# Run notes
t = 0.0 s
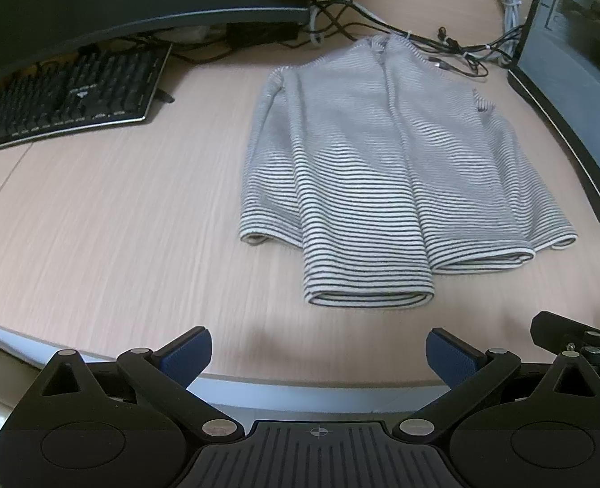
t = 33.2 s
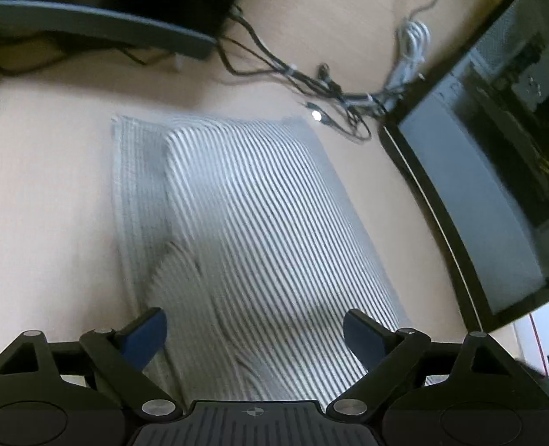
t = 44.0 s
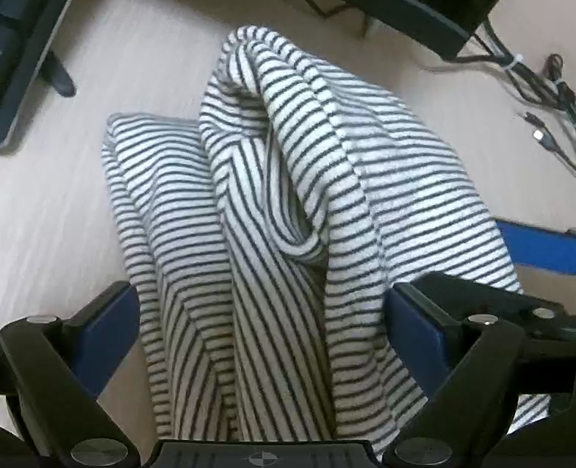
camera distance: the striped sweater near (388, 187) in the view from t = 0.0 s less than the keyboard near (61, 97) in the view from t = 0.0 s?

Yes

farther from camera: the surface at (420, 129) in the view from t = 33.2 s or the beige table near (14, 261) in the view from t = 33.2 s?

The surface at (420, 129) in the view from t = 33.2 s

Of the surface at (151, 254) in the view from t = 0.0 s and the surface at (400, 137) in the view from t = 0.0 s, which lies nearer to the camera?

The surface at (151, 254) in the view from t = 0.0 s

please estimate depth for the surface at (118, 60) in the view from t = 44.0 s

Around 10.6 in

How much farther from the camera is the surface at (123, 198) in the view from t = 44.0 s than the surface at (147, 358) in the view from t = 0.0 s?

4.8 in

